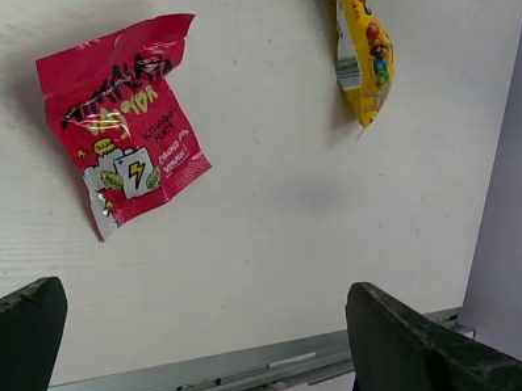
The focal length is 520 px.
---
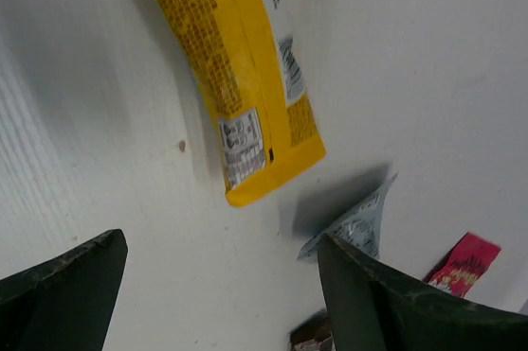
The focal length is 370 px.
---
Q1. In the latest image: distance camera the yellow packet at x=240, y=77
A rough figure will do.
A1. Approximately 16 cm.

